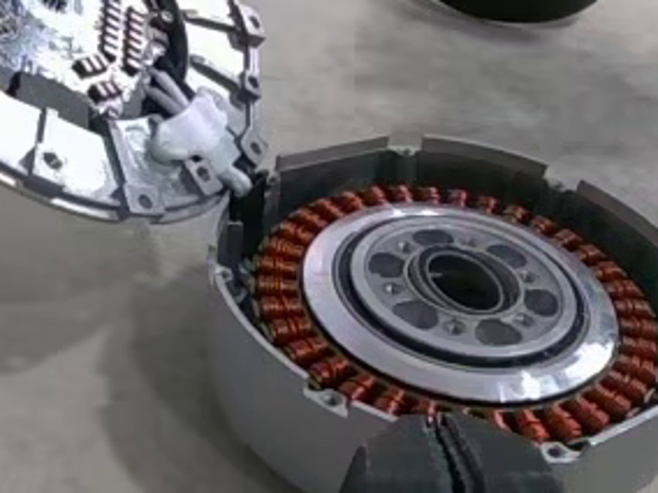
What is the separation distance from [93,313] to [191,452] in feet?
0.134

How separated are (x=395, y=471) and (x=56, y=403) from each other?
0.101m

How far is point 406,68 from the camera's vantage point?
0.986 ft

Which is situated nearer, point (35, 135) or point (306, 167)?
point (35, 135)

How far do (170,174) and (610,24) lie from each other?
0.240 metres

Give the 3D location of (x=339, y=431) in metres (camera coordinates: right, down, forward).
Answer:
(0.001, 0.028, 0.137)

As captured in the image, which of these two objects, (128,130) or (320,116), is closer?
(128,130)

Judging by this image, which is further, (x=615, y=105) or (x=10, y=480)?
(x=615, y=105)

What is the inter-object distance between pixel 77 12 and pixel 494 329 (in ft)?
0.313

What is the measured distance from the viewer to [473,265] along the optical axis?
17.4 cm

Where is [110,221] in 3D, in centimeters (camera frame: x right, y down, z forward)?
(-3.6, -0.4, 15.1)

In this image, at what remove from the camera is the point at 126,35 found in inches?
7.04

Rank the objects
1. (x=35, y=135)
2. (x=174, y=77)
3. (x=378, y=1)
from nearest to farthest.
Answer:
(x=35, y=135)
(x=174, y=77)
(x=378, y=1)

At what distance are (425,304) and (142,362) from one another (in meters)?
0.056

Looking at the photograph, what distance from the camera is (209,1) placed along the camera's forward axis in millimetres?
197

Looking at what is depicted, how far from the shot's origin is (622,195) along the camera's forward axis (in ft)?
0.828

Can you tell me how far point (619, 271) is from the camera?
0.598 ft

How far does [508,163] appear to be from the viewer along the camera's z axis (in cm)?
20.1

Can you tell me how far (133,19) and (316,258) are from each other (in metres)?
0.059

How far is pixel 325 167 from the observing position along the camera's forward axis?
19.3 centimetres

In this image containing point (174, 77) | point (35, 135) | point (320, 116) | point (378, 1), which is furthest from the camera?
point (378, 1)

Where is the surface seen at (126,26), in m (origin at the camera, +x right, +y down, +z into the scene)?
(-0.039, -0.041, 0.180)

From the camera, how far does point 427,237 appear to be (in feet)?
0.590
